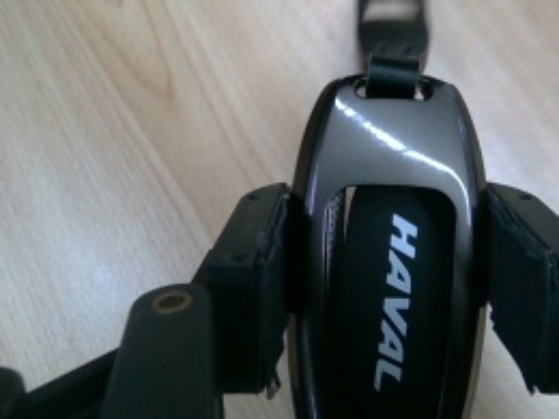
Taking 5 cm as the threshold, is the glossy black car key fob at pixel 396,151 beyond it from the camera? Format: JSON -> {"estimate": true}
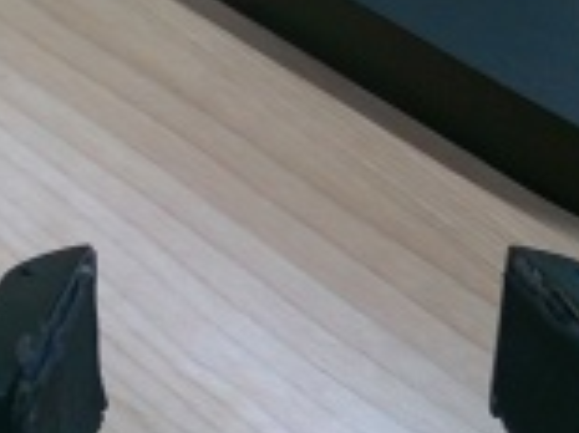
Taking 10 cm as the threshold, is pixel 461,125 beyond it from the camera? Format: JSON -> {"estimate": true}
